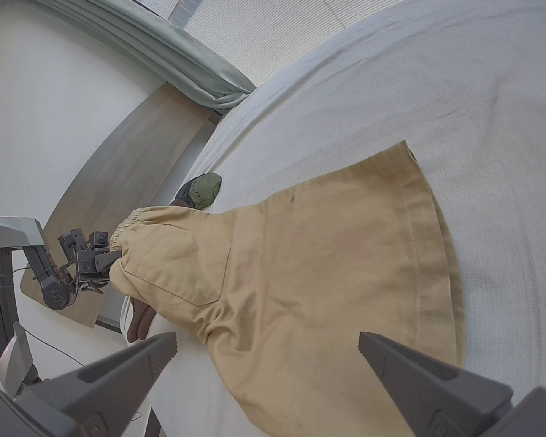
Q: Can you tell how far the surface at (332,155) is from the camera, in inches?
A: 9.9 inches
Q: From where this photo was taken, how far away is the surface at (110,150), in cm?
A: 80.5 centimetres
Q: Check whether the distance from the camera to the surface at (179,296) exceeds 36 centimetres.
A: No
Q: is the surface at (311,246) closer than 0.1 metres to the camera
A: No
